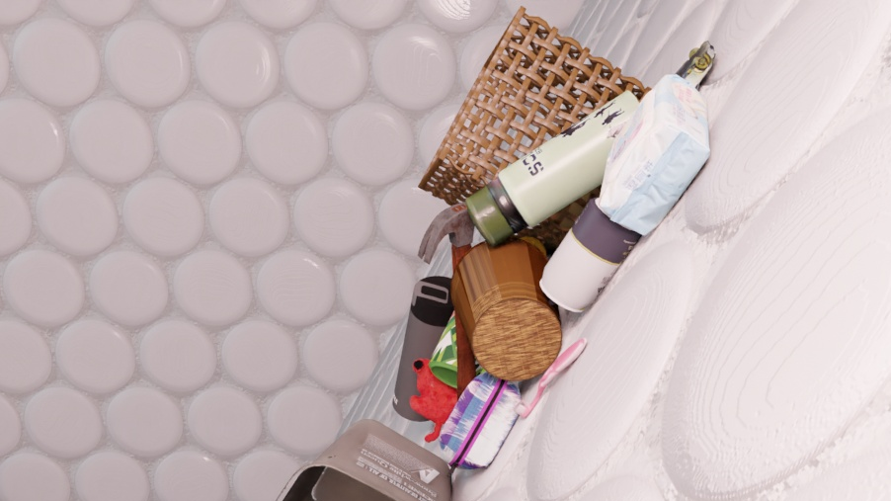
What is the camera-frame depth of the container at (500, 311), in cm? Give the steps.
Edges: (513, 240), (513, 382)
Real size across the view: about 16.6 cm
Size in pixels = 382 - 240 = 142 px
Focal length: about 910 px
Distance from the camera = focal length * real size / size in pixels = 910 * 16.6 / 142 = 106.4 cm
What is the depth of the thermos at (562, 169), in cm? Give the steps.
Edges: (468, 212), (638, 104)
Real size across the view: about 23.6 cm
Size in pixels = sqrt((638 - 468)^2 + (212 - 104)^2) = 201 px
Distance from the camera = focal length * real size / size in pixels = 910 * 23.6 / 201 = 106.8 cm
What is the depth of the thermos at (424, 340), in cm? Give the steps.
Edges: (438, 276), (405, 418)
Real size across the view: about 23.4 cm
Size in pixels = sqrt((438 - 405)^2 + (418 - 276)^2) = 146 px
Distance from the camera = focal length * real size / size in pixels = 910 * 23.4 / 146 = 145.8 cm
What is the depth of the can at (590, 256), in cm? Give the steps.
Edges: (614, 221), (554, 303)
Real size across the view: about 10.7 cm
Size in pixels = sqrt((614 - 554)^2 + (303 - 221)^2) = 102 px
Distance from the camera = focal length * real size / size in pixels = 910 * 10.7 / 102 = 95.5 cm
